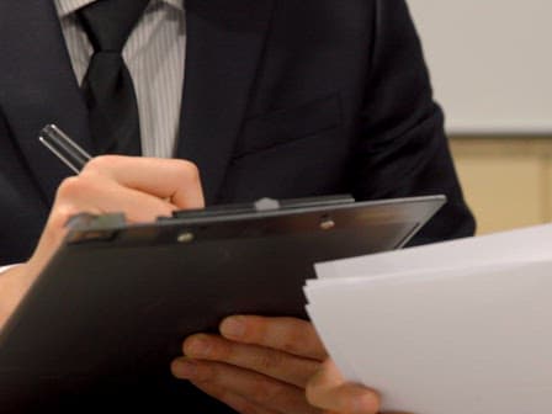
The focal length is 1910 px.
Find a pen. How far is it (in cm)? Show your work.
Pixel: (64, 147)
Edges: (42, 128), (84, 165)
Apparent span = sqrt((84 - 42)^2 + (165 - 128)^2) = 56 px
Real span: about 3.6 cm
Depth = focal length * real span / apparent span = 1910 * 3.6 / 56 = 122.8 cm
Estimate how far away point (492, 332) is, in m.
1.04
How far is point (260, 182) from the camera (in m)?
1.50
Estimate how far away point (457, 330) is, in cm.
104.9
